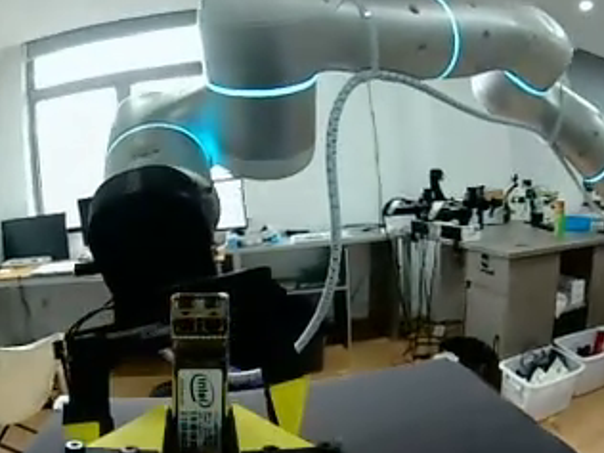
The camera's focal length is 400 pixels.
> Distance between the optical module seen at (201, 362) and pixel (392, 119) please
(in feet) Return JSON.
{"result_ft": 10.3}
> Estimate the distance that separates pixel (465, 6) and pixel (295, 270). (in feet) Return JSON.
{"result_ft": 8.3}
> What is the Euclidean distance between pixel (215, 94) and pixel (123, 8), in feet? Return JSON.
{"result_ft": 9.5}
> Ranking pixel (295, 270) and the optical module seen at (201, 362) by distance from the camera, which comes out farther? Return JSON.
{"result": "pixel (295, 270)"}
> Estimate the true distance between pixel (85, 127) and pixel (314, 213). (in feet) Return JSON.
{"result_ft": 6.4}
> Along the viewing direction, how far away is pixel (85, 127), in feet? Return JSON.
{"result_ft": 9.2}
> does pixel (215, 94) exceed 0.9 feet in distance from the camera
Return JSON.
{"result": true}
